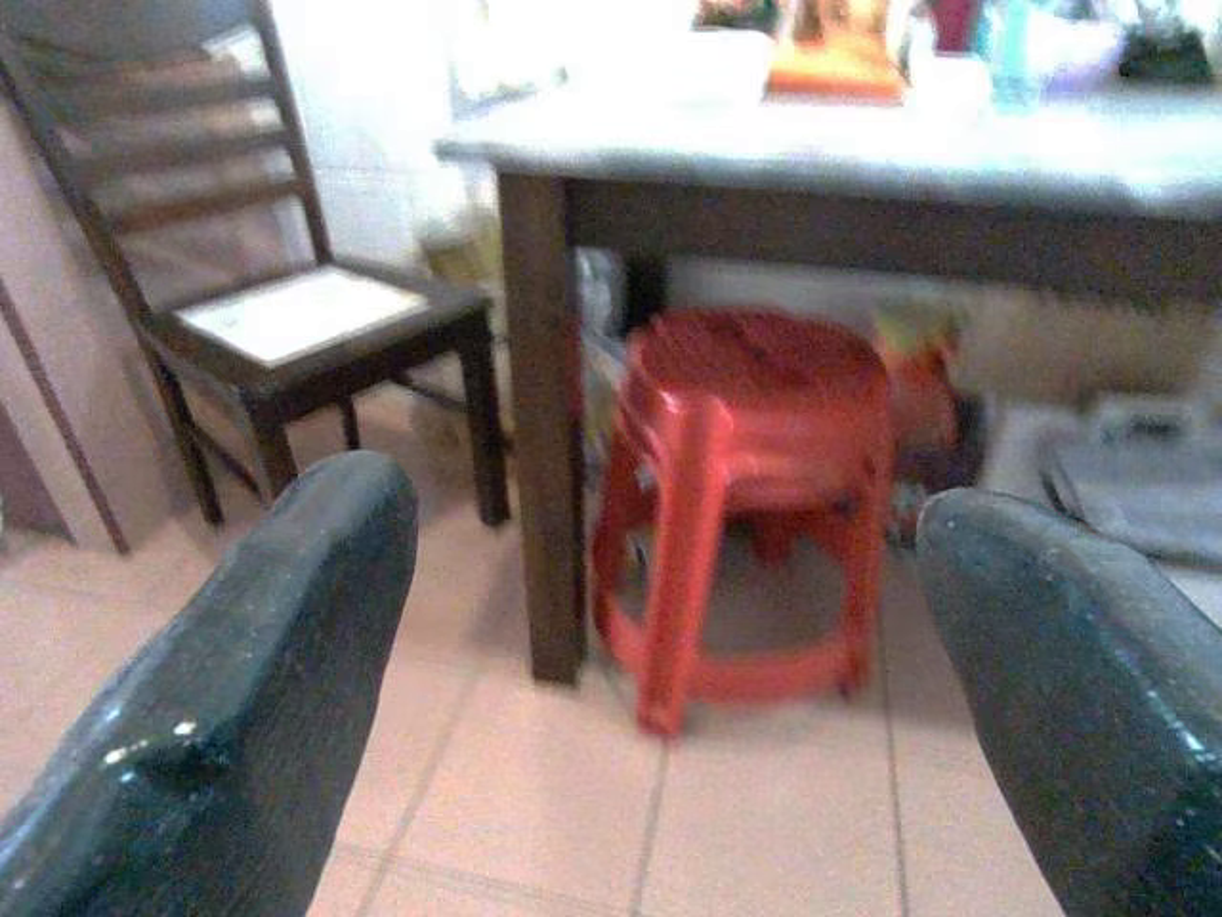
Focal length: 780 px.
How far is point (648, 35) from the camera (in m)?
1.18
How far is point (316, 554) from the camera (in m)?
0.07
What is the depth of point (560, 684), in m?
1.05
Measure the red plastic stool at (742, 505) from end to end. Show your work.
True size ≈ 47.0 cm
Edges: (719, 700), (765, 313)
Size in pixels = sqrt((765 - 719)^2 + (700 - 313)^2) = 390 px
